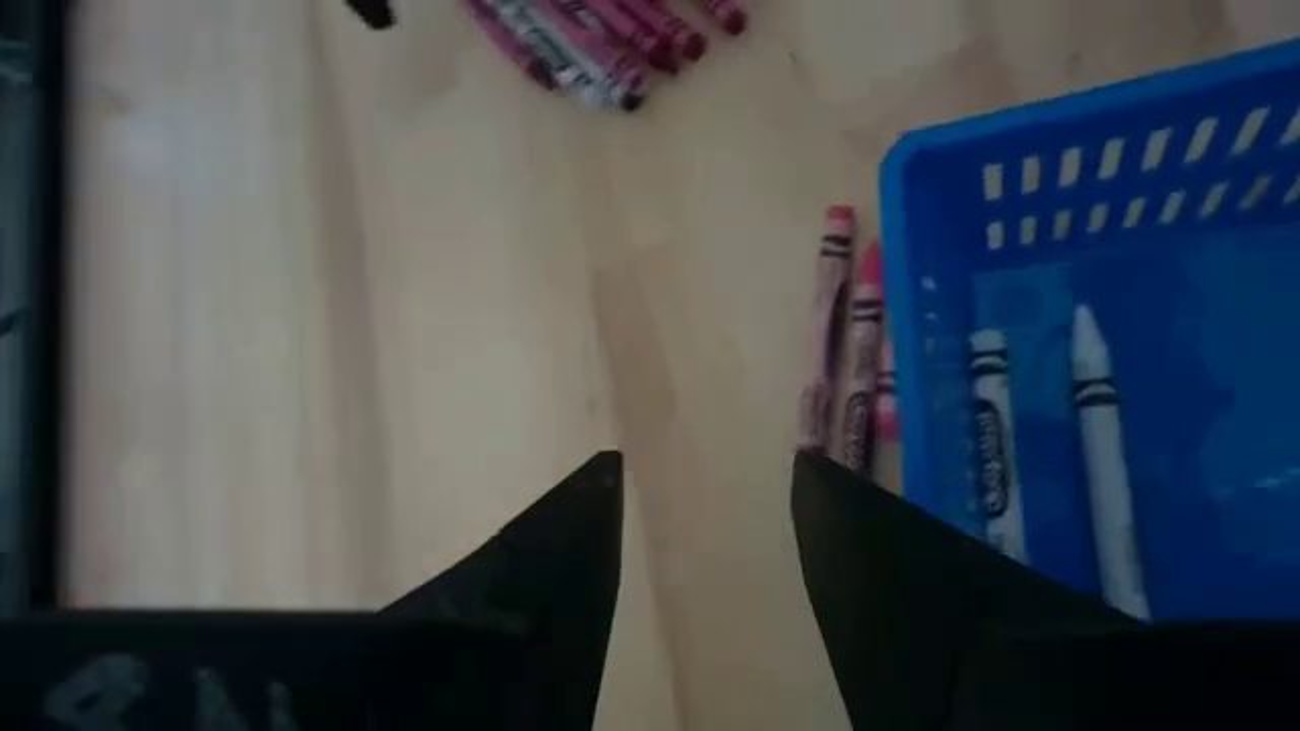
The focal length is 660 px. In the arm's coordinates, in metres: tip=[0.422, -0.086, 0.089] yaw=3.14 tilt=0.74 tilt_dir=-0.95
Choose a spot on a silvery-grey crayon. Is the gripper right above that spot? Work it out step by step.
Silvery-grey crayon: pixel (990, 374)
Where the gripper would land: (838, 501)
Gap right in the picture ~ 0.042 m
Gap up in the picture ~ 0.030 m
Picture right, in the arm's axes = (cos(yaw), sin(yaw)) = (cos(3.14), sin(3.14)) = (-1.000, 0.002)
Picture up, in the arm's axes = (-sin(yaw), cos(yaw)) = (-0.002, -1.000)
Move = gap right * picture right + gap up * picture up = 0.042 * (-1.000, 0.002) + 0.030 * (-0.002, -1.000) = (-0.042, -0.030) m
New position = tip + move = (0.422, -0.086) + (-0.042, -0.030) = (0.380, -0.116) m
Length of the move = sqrt((-0.042)**2 + (-0.030)**2) = 0.052 m
Lined up (within 0.02 m)? 0.052 >= 0.02, so no
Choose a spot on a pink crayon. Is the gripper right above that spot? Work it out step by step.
Pink crayon: pixel (837, 242)
Where the gripper would land: (838, 501)
Gap right in the picture ~ 0.007 m
Gap up in the picture ~ 0.073 m
Picture right, in the arm's axes = (cos(yaw), sin(yaw)) = (cos(3.14), sin(3.14)) = (-1.000, 0.002)
Picture up, in the arm's axes = (-sin(yaw), cos(yaw)) = (-0.002, -1.000)
Move = gap right * picture right + gap up * picture up = 0.007 * (-1.000, 0.002) + 0.073 * (-0.002, -1.000) = (-0.007, -0.073) m
New position = tip + move = (0.422, -0.086) + (-0.007, -0.073) = (0.415, -0.159) m
Length of the move = sqrt((-0.007)**2 + (-0.073)**2) = 0.073 m
Lined up (within 0.02 m)? 0.073 >= 0.02, so no
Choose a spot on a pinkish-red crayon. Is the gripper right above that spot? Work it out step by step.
Pinkish-red crayon: pixel (516, 51)
Where the gripper would land: (838, 501)
Gap right in the picture ~ -0.108 m
Gap up in the picture ~ 0.175 m
Picture right, in the arm's axes = (cos(yaw), sin(yaw)) = (cos(3.14), sin(3.14)) = (-1.000, 0.002)
Picture up, in the arm's axes = (-sin(yaw), cos(yaw)) = (-0.002, -1.000)
Move = gap right * picture right + gap up * picture up = -0.108 * (-1.000, 0.002) + 0.175 * (-0.002, -1.000) = (0.108, -0.175) m
New position = tip + move = (0.422, -0.086) + (0.108, -0.175) = (0.530, -0.261) m
Length of the move = sqrt(0.108**2 + (-0.175)**2) = 0.206 m
Lined up (within 0.02 m)? 0.206 >= 0.02, so no
